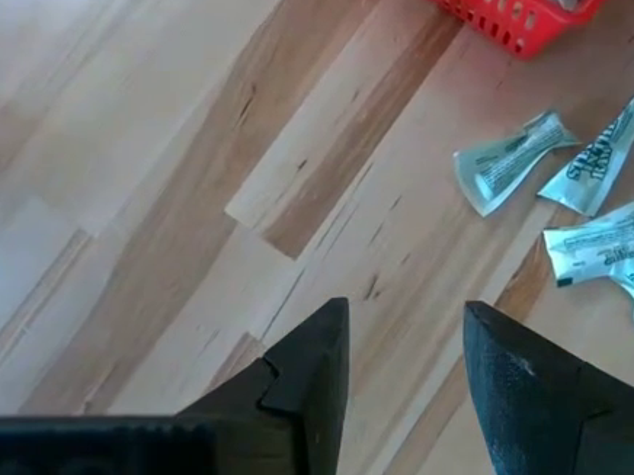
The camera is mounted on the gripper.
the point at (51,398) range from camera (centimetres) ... 23
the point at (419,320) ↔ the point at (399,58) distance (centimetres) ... 13
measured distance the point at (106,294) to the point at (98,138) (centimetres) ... 8
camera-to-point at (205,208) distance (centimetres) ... 24
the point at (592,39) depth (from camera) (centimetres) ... 22
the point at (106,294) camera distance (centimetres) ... 24
